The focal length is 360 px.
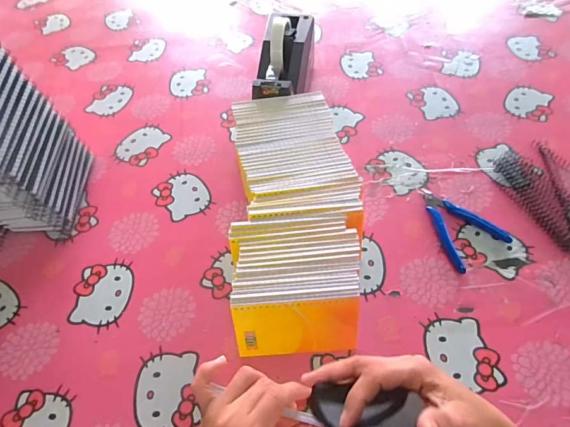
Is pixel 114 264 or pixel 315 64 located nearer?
pixel 114 264

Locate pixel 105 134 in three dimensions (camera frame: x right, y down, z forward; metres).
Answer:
(-0.299, -0.133, 0.604)

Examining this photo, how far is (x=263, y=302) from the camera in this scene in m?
0.370

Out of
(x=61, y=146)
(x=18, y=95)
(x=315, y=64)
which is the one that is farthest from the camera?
(x=315, y=64)

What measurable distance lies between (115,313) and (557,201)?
0.593m

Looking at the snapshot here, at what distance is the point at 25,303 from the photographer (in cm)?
45.4

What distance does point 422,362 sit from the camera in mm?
277

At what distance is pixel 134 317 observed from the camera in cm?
43.9

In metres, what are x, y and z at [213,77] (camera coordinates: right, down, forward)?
(-0.133, -0.255, 0.674)

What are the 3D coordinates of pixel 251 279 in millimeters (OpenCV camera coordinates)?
(-35, 69, 380)

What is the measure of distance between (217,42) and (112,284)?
0.519 metres

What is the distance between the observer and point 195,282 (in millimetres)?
457

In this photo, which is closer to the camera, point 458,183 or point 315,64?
point 458,183

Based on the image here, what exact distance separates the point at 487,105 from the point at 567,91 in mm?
145

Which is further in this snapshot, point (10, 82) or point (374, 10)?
point (374, 10)

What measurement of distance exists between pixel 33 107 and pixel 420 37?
0.669 meters

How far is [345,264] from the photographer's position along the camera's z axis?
388 millimetres

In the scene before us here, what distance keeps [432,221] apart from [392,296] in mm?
120

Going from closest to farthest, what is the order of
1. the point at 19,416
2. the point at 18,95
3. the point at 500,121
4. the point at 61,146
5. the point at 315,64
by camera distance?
the point at 19,416, the point at 18,95, the point at 61,146, the point at 500,121, the point at 315,64

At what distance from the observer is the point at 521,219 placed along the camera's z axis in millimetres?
479

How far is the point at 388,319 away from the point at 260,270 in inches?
6.47

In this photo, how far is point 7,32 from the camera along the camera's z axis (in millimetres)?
753

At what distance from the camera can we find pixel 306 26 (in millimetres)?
585
